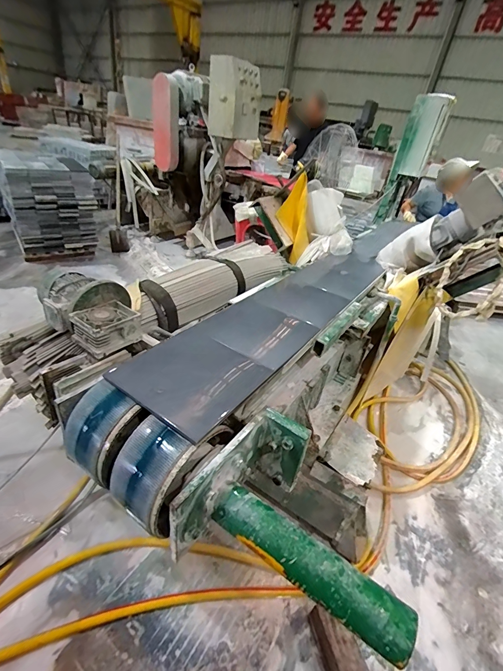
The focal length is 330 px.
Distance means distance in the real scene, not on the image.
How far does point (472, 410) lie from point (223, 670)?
6.349ft

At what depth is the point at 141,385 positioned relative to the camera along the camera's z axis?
780 mm

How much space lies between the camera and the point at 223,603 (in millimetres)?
1081

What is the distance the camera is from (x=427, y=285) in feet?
4.83

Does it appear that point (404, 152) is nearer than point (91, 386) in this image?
No

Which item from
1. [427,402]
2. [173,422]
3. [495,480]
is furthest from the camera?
[427,402]

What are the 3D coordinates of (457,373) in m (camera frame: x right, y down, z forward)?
(1.464, 0.273, 2.333)

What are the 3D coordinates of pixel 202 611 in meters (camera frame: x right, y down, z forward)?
(-0.155, 0.882, 1.050)

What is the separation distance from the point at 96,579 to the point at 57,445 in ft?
1.86

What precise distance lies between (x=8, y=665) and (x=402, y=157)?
3133mm

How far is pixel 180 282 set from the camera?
140.0cm

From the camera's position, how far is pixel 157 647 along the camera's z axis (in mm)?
961

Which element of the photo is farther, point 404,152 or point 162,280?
point 404,152

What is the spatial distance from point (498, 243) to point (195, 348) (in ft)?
4.15

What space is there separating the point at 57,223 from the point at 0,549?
217.5 cm

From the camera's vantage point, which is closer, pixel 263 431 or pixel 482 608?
pixel 263 431

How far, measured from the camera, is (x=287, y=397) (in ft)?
3.47

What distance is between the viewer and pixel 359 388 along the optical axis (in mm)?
1812

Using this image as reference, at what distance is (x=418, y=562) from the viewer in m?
1.30

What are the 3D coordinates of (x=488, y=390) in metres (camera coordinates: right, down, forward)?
(1.661, 0.383, 2.304)

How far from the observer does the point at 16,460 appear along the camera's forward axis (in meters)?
1.32

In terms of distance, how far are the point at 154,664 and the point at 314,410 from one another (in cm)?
90.2

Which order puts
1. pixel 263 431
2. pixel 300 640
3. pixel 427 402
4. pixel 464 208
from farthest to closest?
1. pixel 427 402
2. pixel 464 208
3. pixel 300 640
4. pixel 263 431
